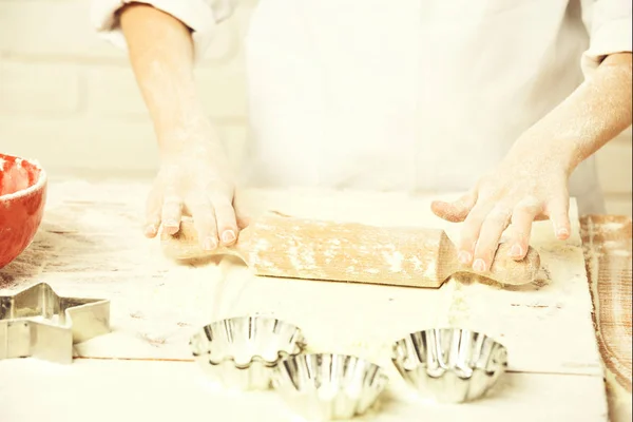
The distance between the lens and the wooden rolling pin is 136 cm.
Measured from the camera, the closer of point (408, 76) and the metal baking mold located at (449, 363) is the metal baking mold located at (449, 363).
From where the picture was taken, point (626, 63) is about 157 cm away.
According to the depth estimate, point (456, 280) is 137 cm from the camera.
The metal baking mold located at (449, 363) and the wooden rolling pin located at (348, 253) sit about 22 cm from each other.
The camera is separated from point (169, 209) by 144 cm.
